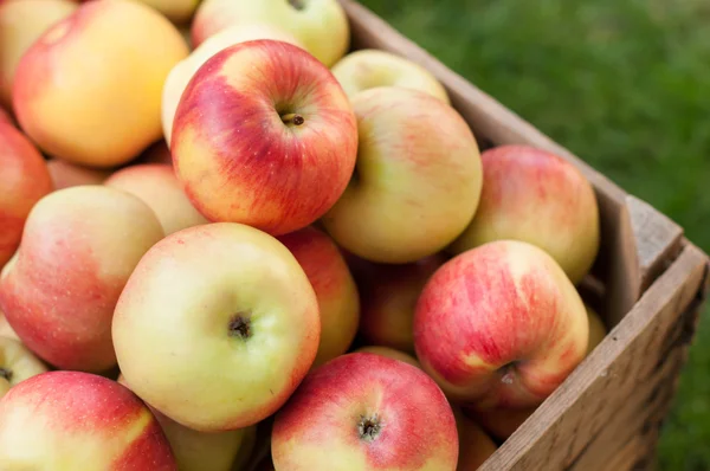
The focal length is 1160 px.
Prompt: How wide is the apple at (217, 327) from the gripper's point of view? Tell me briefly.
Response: Probably around 7.3 centimeters.

